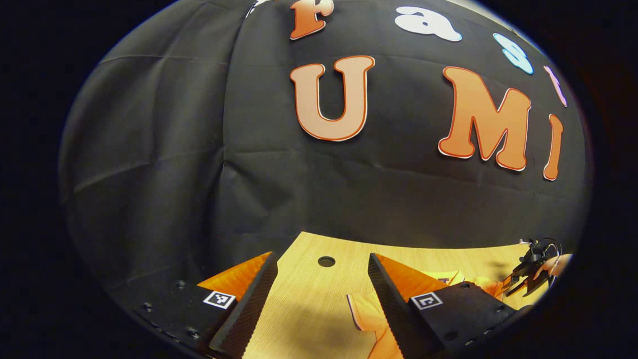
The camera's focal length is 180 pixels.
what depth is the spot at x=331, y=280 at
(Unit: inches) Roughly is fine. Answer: ~17 in
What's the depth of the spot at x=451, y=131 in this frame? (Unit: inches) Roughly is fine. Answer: ~15 in
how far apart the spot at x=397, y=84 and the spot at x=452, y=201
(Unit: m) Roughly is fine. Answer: ~0.43 m
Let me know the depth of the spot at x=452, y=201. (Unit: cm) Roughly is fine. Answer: ~44 cm
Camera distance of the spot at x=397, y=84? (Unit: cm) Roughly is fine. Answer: ~39 cm
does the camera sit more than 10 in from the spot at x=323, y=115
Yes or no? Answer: Yes
